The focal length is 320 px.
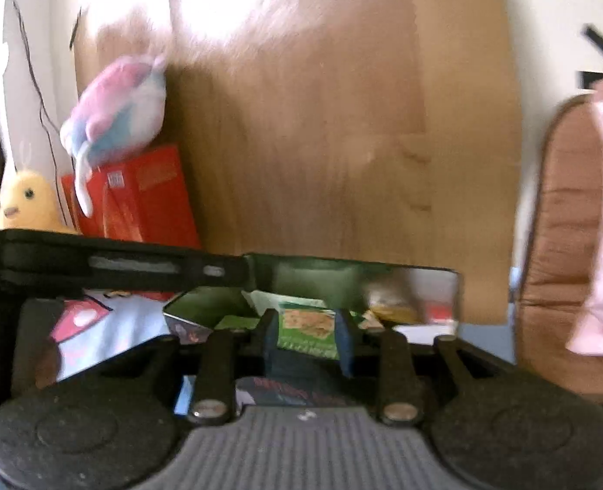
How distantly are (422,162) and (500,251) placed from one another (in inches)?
5.18

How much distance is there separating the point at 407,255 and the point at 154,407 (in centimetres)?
34.5

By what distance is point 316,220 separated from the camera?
398 mm

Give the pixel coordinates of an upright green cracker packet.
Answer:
(307, 328)

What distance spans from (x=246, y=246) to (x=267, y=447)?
1.380 feet

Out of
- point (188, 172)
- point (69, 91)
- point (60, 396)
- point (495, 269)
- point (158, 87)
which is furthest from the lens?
point (69, 91)

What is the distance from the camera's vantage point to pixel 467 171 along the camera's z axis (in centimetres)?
28.5

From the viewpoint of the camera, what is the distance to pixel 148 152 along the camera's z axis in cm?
37.8

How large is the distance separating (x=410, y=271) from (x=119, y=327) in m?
0.344

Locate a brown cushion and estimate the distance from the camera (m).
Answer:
(564, 221), 0.244 m

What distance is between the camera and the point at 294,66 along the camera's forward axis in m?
0.320

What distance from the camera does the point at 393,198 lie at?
0.338 meters

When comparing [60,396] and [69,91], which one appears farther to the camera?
[69,91]

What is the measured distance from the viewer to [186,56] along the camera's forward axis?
1.262 ft

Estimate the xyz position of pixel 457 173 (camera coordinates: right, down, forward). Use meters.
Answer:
(0.156, -0.071, 0.292)

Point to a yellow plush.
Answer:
[26, 203]

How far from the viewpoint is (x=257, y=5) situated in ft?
0.999

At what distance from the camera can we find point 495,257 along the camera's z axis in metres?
0.309

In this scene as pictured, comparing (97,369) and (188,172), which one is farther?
(188,172)

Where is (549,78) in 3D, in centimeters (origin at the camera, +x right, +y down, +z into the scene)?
(23.9, -16.0, 21.2)
